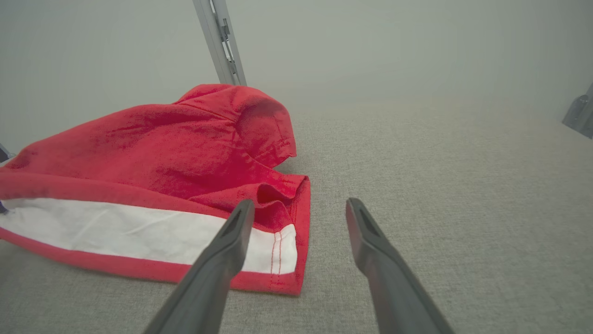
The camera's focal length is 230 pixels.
| camera-to-spot at (478, 316) distance | 11.8 centimeters. |
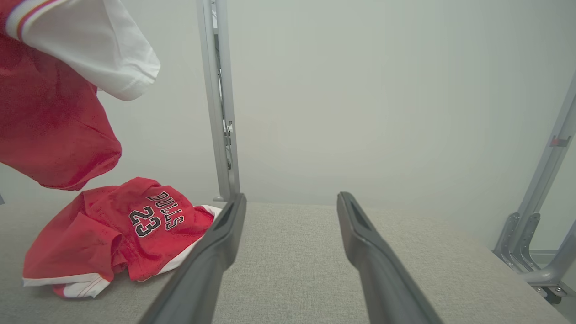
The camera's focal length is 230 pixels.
| camera-to-spot at (315, 39) distance | 59.8 centimeters. |
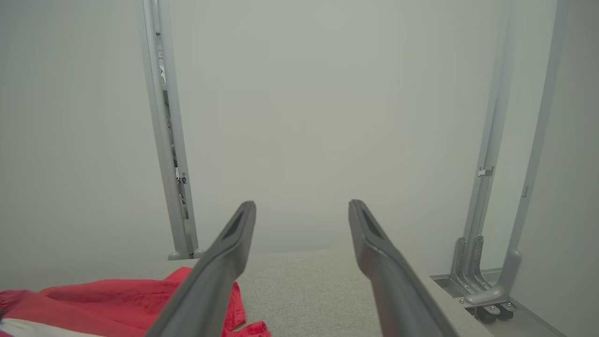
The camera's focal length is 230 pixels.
| camera-to-spot at (441, 126) distance | 71.6 centimeters. |
